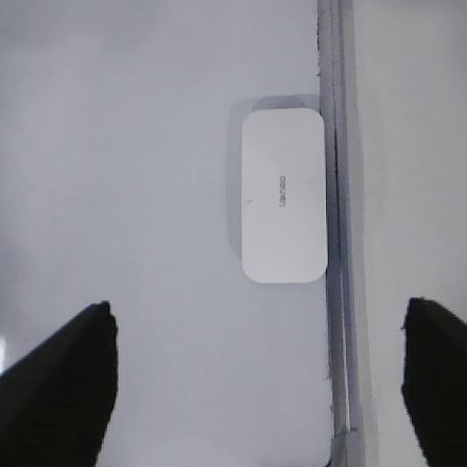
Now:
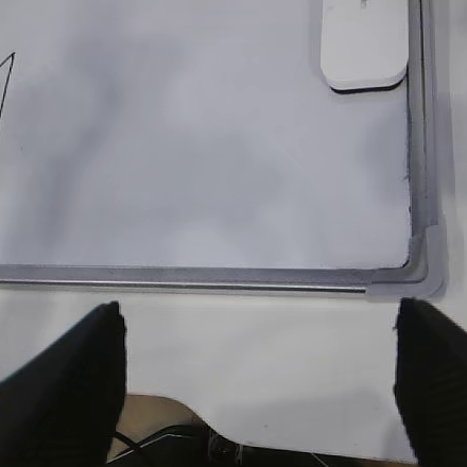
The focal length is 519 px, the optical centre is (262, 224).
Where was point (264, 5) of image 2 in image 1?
[181, 168]
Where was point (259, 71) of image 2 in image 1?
[181, 248]
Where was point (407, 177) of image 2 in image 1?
[327, 377]
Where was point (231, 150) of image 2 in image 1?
[159, 337]
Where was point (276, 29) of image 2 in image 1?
[195, 198]
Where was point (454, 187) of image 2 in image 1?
[368, 383]
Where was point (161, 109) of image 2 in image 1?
[82, 286]
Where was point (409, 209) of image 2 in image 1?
[330, 408]
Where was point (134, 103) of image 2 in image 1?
[50, 277]
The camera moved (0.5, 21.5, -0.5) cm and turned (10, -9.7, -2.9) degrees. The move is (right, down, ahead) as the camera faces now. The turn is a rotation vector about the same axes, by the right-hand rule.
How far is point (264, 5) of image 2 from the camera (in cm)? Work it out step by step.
Match in image 1: (181, 168)
Lens distortion: small
Without the rotation = (181, 168) rotated by (-10, 9.7, 2.9) degrees = (270, 257)
Disparity in y = 257 - 5 = 252 px
Pixels from centre = 257 - 224 = 33 px
Depth = (focal length * move down - pixels from centre * move ahead) / disparity = (519 * 21.5 - 33 * (-0.5)) / 252 = (11158.5 - (-16.5)) / 252 = 11175 / 252 = 44.3 cm
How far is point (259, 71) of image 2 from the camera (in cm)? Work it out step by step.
Match in image 1: (181, 248)
Lens distortion: small
Without the rotation = (181, 248) rotated by (-10, 9.7, 2.9) degrees = (265, 338)
Disparity in y = 338 - 71 = 267 px
Pixels from centre = 338 - 224 = 114 px
Depth = (focal length * move down - pixels from centre * move ahead) / disparity = (519 * 21.5 - 114 * (-0.5)) / 267 = (11158.5 - (-57)) / 267 = 11215.5 / 267 = 42.0 cm
